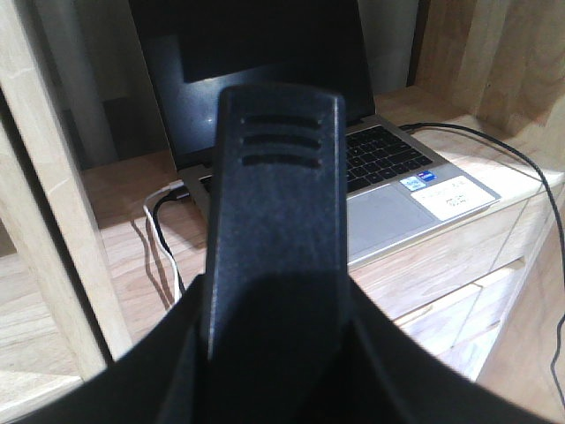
Give me the depth of the spot at pixel (230, 113).

about 10.3cm

What's the z-distance of the spot at pixel (243, 279) from the camera?

about 9.4cm

Camera-to-spot at pixel (329, 261) range?

about 9.6cm

which is deeper the spot at pixel (163, 291) or the spot at pixel (72, 125)

the spot at pixel (72, 125)

What is the distance between the camera and the spot at pixel (373, 146)?

about 58.5cm

